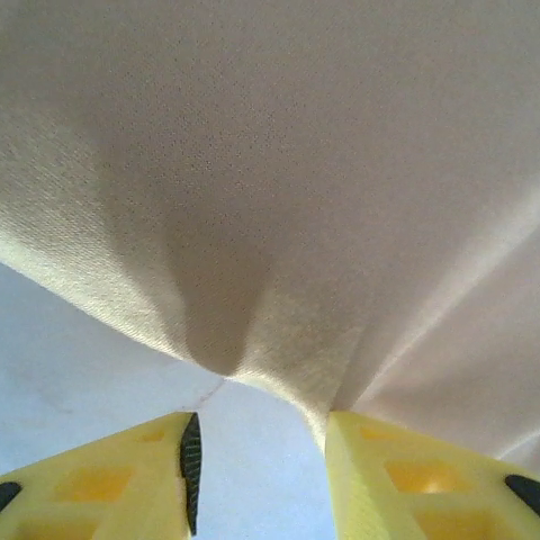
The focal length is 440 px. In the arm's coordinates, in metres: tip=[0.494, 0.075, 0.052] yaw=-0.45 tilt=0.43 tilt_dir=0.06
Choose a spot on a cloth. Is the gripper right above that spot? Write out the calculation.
Cloth: at (288, 169)
Spot straight below the gripper: (220, 373)
Offset right in the image ~ 0.008 m
Offset up in the image ~ 0.054 m
Image right, in the arm's axes = (cos(yaw), sin(yaw)) = (cos(-0.45), sin(-0.45)) = (0.900, -0.435)
Image up, in the arm's axes = (-sin(yaw), cos(yaw)) = (0.435, 0.900)
Move = offset right * image right + offset up * image up = 0.008 * (0.900, -0.435) + 0.054 * (0.435, 0.900) = (0.031, 0.045) m
Target = tip + move = (0.494, 0.075) + (0.031, 0.045) = (0.525, 0.120) m
Distance to move = sqrt(0.031**2 + 0.045**2) = 0.055 m
Lined up (within 0.02 m)? 0.055 >= 0.02, so no
